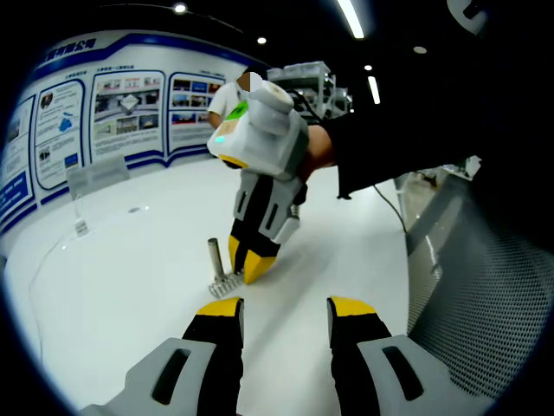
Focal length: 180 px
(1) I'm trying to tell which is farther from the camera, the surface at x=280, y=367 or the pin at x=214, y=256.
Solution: pin at x=214, y=256
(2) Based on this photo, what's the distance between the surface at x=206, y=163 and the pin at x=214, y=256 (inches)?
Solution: 39.0
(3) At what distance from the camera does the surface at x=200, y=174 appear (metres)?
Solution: 0.749
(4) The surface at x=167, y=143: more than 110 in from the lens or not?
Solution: Nope
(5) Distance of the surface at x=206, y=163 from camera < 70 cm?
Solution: Nope
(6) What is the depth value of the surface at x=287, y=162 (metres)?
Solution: 0.151
